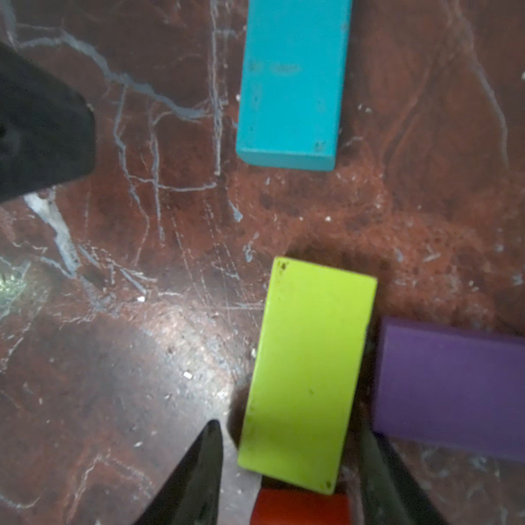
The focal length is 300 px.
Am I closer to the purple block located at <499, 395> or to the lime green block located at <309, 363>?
The lime green block
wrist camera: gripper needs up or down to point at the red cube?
Down
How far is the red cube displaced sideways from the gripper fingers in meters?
Right: 0.004 metres
